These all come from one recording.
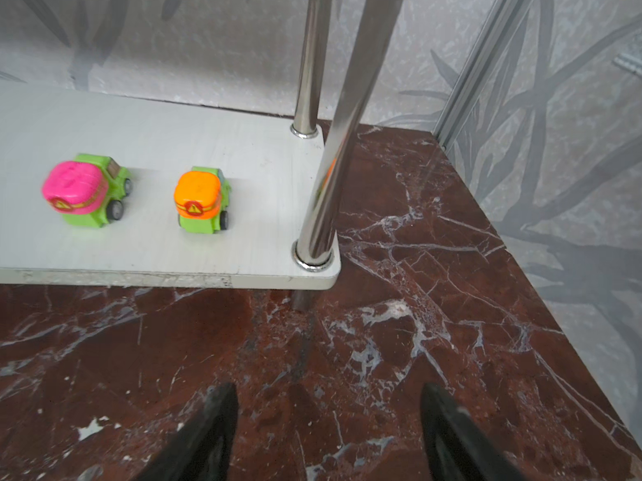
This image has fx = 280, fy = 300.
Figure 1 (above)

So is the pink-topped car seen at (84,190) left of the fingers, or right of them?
To line up with the pink-topped car seen at (84,190), the gripper must shift left.

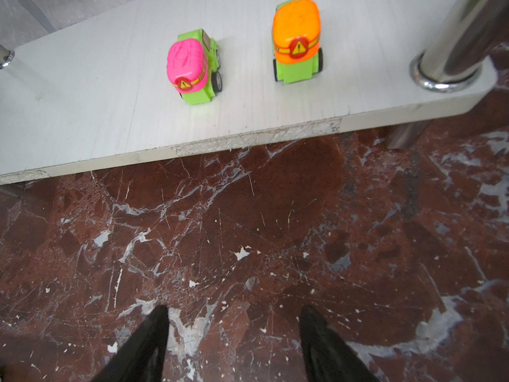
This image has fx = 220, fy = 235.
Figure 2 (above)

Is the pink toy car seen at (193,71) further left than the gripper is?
Yes.

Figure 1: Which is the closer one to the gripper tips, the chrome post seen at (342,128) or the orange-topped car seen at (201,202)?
Of the two candidates, the chrome post seen at (342,128) and the orange-topped car seen at (201,202), the one nearest the TCP is the chrome post.

